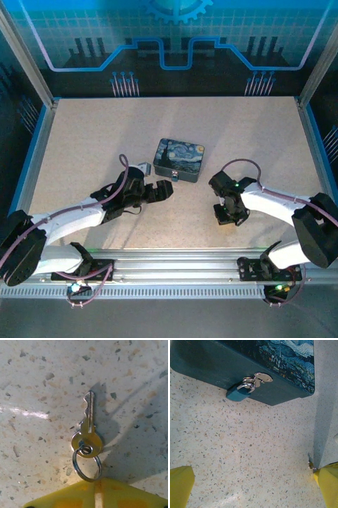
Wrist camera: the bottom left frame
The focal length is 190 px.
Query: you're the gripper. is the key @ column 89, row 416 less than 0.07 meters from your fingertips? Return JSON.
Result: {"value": true}
